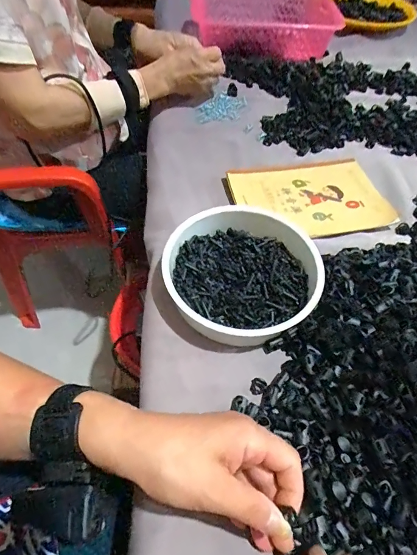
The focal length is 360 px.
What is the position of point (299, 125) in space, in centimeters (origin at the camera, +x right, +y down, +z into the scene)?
(15.2, -25.5, 59.7)

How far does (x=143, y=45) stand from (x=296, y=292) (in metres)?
0.607

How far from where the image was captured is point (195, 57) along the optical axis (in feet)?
1.914

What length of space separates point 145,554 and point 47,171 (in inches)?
19.33

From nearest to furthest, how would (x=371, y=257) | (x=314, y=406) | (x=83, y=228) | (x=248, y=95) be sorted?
(x=314, y=406) → (x=371, y=257) → (x=248, y=95) → (x=83, y=228)

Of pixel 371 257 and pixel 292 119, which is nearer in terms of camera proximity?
pixel 371 257

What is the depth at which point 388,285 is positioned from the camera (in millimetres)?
368

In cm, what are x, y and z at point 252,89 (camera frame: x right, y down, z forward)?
(8.4, -35.4, 67.2)

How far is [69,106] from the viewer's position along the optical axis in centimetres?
49.7

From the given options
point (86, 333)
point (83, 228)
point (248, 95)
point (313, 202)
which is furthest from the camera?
point (86, 333)

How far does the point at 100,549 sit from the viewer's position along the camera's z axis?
33.9 centimetres

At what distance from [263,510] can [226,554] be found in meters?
0.066

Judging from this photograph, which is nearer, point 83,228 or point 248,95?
point 248,95

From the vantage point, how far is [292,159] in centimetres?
56.7

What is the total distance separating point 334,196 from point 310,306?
0.234m

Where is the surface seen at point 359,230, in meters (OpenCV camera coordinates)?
(0.201, -0.062, 0.472)

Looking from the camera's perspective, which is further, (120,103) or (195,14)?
(195,14)

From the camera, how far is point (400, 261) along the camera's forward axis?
39.7cm

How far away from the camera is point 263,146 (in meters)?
0.582

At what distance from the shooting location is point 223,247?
404 millimetres

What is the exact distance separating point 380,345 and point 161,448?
0.696ft

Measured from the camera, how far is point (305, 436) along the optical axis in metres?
0.296

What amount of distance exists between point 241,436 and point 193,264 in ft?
0.657
